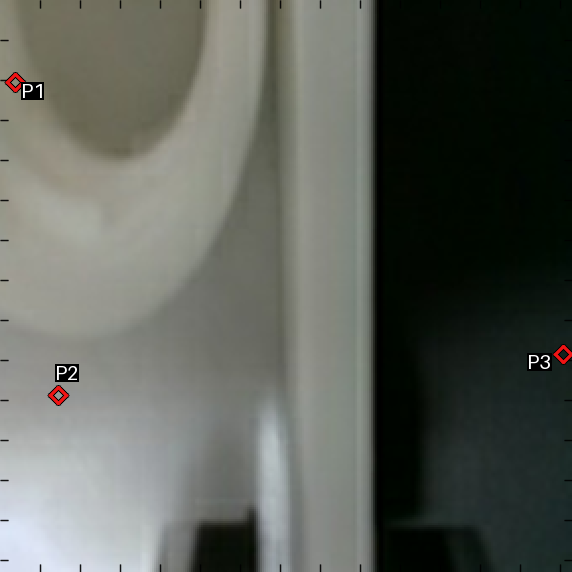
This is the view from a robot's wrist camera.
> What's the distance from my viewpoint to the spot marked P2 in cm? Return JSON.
{"answer_cm": 8.3}
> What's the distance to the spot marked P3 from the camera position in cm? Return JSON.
{"answer_cm": 9.1}
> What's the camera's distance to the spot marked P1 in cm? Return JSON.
{"answer_cm": 7.2}
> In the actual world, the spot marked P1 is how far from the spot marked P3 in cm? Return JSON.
{"answer_cm": 8.9}
